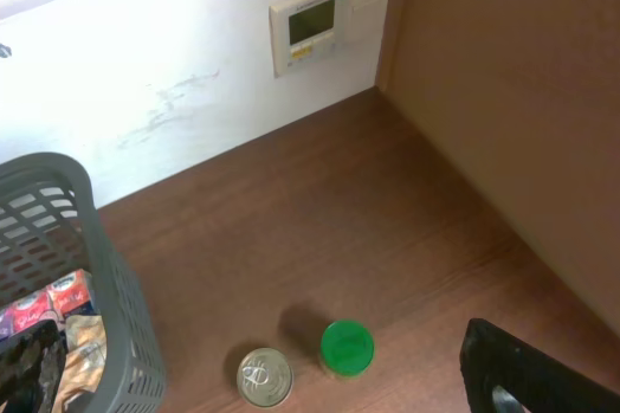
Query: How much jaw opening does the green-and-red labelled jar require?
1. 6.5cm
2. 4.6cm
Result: 1.
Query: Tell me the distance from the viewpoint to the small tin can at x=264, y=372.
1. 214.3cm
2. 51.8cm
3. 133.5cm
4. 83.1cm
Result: 2.
